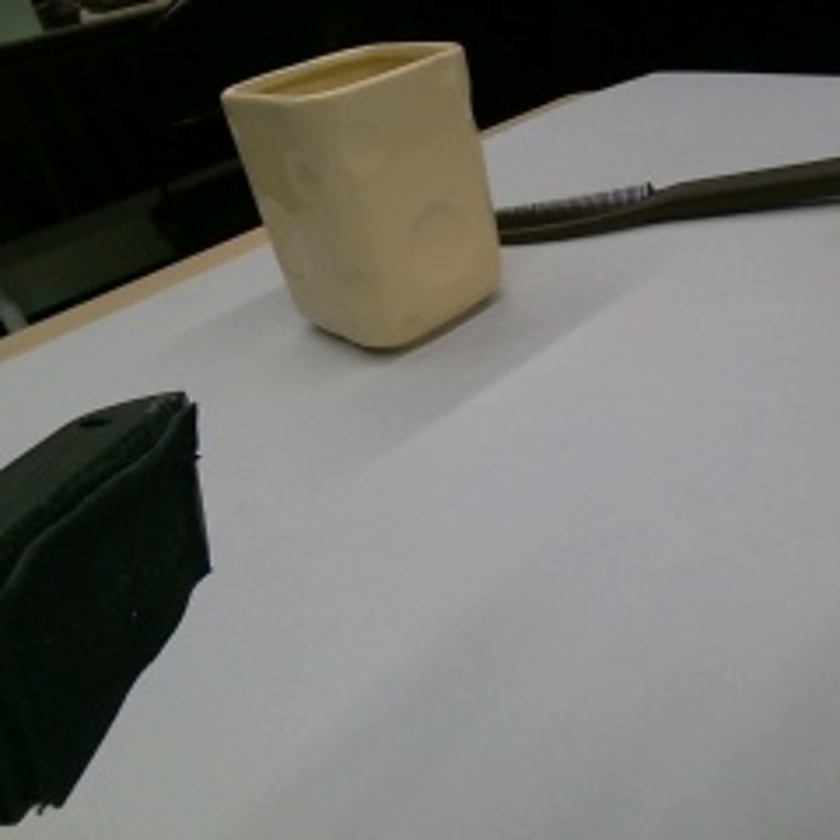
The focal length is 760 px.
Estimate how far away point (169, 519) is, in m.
0.084
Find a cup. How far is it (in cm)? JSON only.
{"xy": [351, 124], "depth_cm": 27.7}
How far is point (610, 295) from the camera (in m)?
0.349
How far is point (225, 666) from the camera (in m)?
0.207
